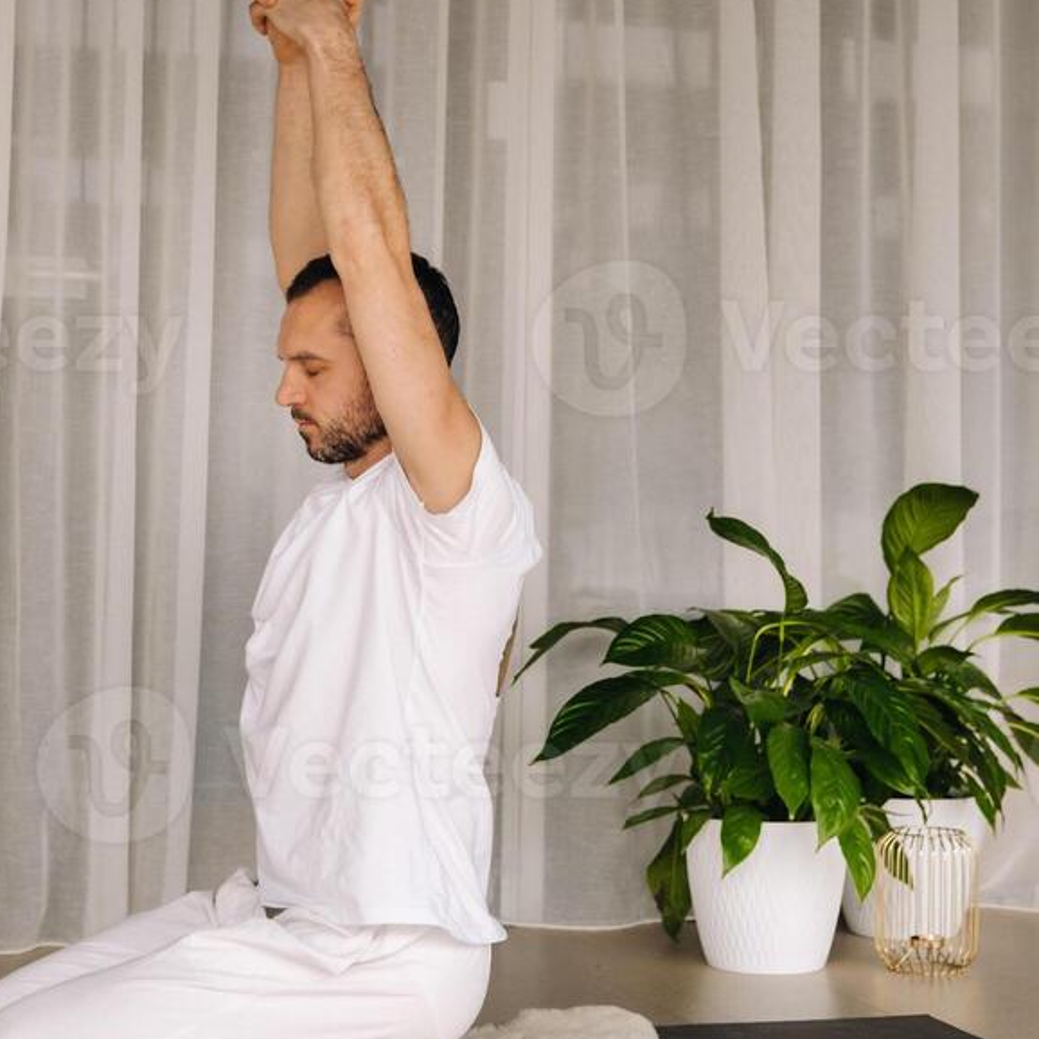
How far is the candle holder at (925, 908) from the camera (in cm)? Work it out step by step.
Edges: (925, 823), (926, 975)
Real size ≈ 25.2 cm
Size in pixels = √((926 − 925)² + (975 − 823)²) = 152 px
Focal length ≈ 2050 px
Depth = focal length × real size ÷ size in pixels = 2050 × 25.2 ÷ 152 = 339.9 cm
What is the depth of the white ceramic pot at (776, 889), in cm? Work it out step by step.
Edges: (689, 894), (843, 894)
Real size ≈ 25.2 cm
Size in pixels = 843 − 689 = 154 px
Depth = focal length × real size ÷ size in pixels = 2050 × 25.2 ÷ 154 = 335.5 cm
